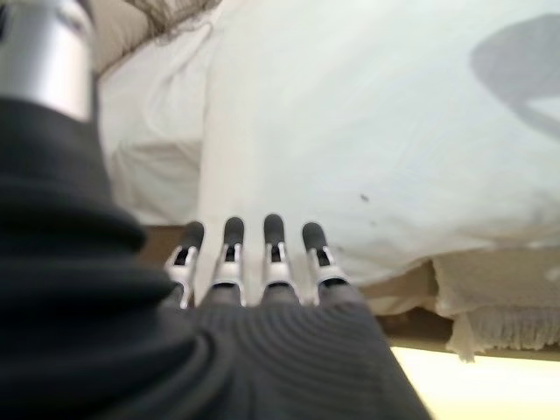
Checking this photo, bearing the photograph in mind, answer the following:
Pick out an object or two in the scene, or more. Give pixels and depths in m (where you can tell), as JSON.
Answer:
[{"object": "duvet", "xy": [367, 130], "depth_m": 0.263}, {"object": "beige fringed blanket", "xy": [490, 303]}]

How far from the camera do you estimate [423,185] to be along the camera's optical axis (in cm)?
23.0

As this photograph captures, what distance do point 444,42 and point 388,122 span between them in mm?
102

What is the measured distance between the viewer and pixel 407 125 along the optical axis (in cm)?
25.6

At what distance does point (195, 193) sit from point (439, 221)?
375mm

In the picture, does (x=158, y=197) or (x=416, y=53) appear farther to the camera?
(x=158, y=197)

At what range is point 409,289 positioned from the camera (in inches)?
11.25

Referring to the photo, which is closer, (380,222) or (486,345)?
(380,222)

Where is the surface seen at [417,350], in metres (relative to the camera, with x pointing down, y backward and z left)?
(0.206, -0.370, -0.204)

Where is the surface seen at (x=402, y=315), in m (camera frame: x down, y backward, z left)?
(0.139, -0.321, -0.160)

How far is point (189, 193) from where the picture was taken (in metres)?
0.499

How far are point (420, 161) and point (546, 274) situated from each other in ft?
0.477

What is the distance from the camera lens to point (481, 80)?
25.6cm

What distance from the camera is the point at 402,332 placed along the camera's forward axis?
337mm

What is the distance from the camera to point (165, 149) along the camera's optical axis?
481 mm

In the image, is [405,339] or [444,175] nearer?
[444,175]

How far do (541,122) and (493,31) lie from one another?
0.103 m

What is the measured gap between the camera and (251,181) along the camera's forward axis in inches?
9.29
